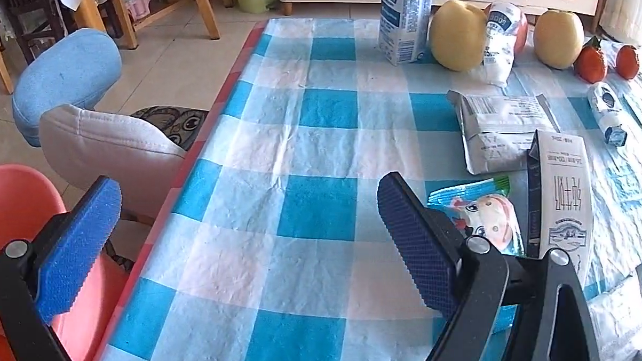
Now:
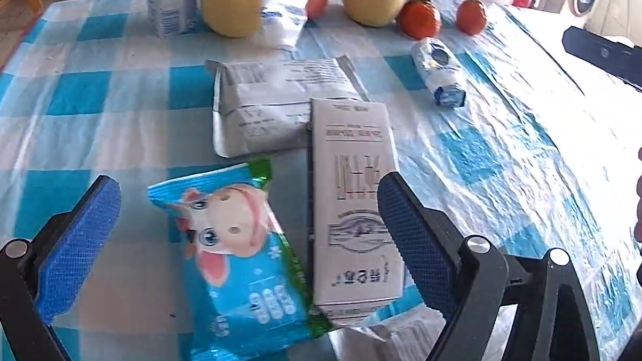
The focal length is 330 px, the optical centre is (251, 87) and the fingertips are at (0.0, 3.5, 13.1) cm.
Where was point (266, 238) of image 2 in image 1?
[511, 236]
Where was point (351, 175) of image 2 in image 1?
[563, 192]
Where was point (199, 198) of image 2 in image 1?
[467, 203]
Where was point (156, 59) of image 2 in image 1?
[395, 84]
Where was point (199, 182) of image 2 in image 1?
[461, 192]
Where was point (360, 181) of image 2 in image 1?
[569, 196]
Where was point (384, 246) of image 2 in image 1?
[580, 247]
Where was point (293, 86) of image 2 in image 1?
[514, 118]
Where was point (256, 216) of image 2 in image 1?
[508, 218]
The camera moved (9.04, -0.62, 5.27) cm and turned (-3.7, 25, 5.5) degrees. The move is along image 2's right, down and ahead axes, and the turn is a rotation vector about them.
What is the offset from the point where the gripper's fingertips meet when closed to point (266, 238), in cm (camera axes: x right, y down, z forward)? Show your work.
Same point in image 1: (511, 236)
Lens distortion: too large to triangulate
Depth by eye ≈ 15.8 cm
Right of the camera ≈ 0.8 cm
Down from the camera ≈ 7.9 cm
Offset = (right, down, depth) - fingertips = (0.8, 7.9, 15.8) - (0.0, 3.5, 13.1) = (0.8, 4.4, 2.7) cm
Between the fingers? no
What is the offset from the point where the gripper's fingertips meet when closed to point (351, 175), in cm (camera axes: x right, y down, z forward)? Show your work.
Same point in image 1: (563, 192)
Lens distortion: too large to triangulate
Depth by eye ≈ 18.0 cm
Right of the camera ≈ 5.8 cm
Down from the camera ≈ 5.1 cm
Offset = (right, down, depth) - fingertips = (5.8, 5.1, 18.0) - (0.0, 3.5, 13.1) = (5.8, 1.6, 4.9) cm
Between the fingers? no
